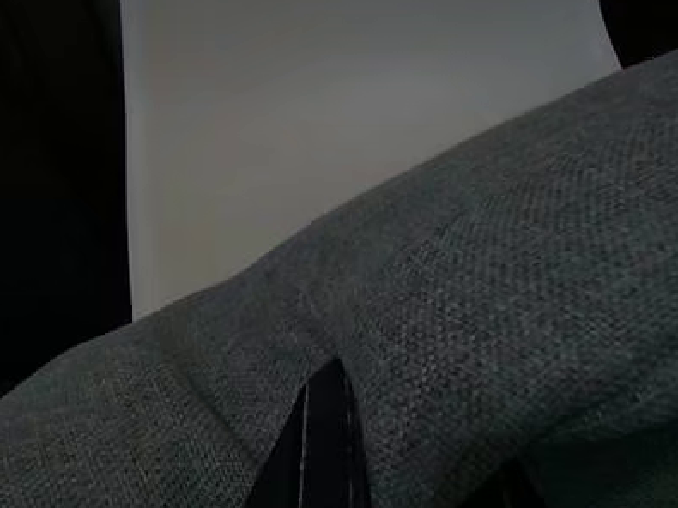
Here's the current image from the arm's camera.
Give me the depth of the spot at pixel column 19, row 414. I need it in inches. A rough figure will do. 4 inches
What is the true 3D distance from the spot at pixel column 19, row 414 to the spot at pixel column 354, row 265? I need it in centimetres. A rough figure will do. 6 centimetres
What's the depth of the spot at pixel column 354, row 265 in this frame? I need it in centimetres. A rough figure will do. 11 centimetres
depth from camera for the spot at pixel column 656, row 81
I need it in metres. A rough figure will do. 0.11 metres
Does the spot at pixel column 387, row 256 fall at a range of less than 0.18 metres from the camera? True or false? true
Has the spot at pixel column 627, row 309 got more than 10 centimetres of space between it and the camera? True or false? false
